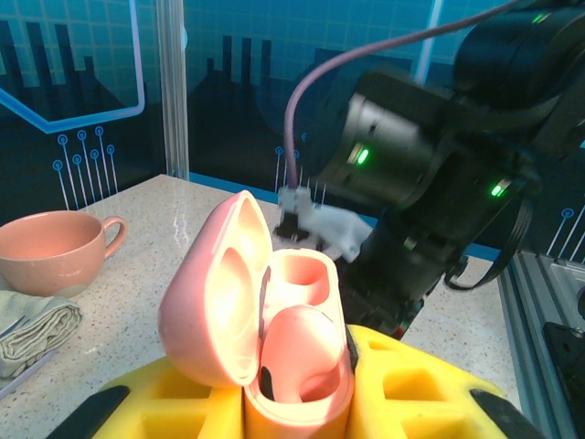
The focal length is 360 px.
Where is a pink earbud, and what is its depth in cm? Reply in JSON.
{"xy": [303, 343], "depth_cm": 6.7}
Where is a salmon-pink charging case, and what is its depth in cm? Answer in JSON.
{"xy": [210, 322], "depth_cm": 5.5}
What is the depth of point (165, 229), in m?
0.604
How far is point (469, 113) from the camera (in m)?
0.174
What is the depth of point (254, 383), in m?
0.066
